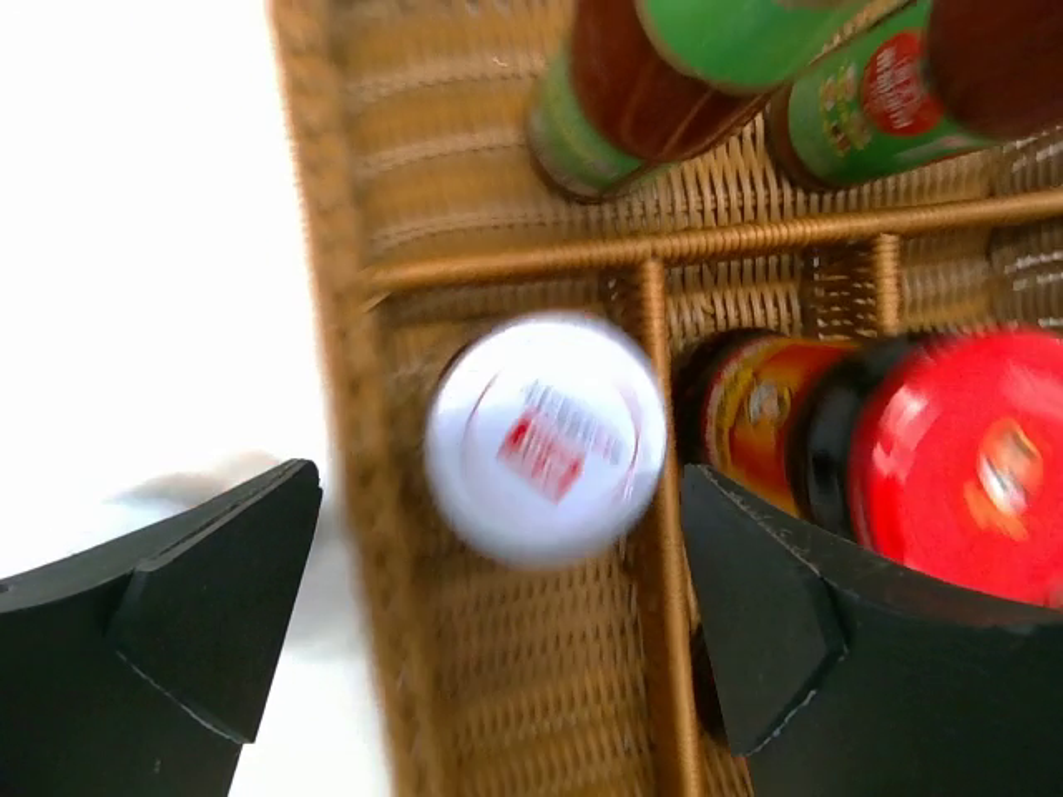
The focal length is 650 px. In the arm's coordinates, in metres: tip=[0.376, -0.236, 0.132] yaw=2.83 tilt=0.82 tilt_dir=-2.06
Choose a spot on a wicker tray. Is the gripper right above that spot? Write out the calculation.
Wicker tray: pixel (543, 681)
Spot straight below the gripper: (487, 468)
Offset right in the image: about 0.038 m
Offset up in the image: about -0.112 m
Image right, in the arm's axes = (cos(yaw), sin(yaw)) = (cos(2.83), sin(2.83)) = (-0.952, 0.307)
Image up, in the arm's axes = (-sin(yaw), cos(yaw)) = (-0.307, -0.952)
Move = offset right * image right + offset up * image up = 0.038 * (-0.952, 0.307) + (-0.112) * (-0.307, -0.952) = (-0.002, 0.118) m
Target = tip + move = (0.376, -0.236) + (-0.002, 0.118) = (0.374, -0.118) m
Distance to move = sqrt((-0.002)^2 + 0.118^2) = 0.118 m
Lined up (within 0.02 m)? 0.118 >= 0.02, so no
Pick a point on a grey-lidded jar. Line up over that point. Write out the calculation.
Grey-lidded jar: pixel (548, 424)
Spot straight below the gripper: (487, 468)
Offset right in the image: about 0.016 m
Offset up in the image: about 0.010 m
Image right, in the arm's axes = (cos(yaw), sin(yaw)) = (cos(2.83), sin(2.83)) = (-0.952, 0.307)
Image up, in the arm's axes = (-sin(yaw), cos(yaw)) = (-0.307, -0.952)
Move = offset right * image right + offset up * image up = 0.016 * (-0.952, 0.307) + 0.010 * (-0.307, -0.952) = (-0.018, -0.005) m
Target = tip + move = (0.376, -0.236) + (-0.018, -0.005) = (0.358, -0.241) m
Distance to move = sqrt((-0.018)^2 + (-0.005)^2) = 0.019 m
Lined up before moving (within 0.02 m)? 0.019 < 0.02, so yes
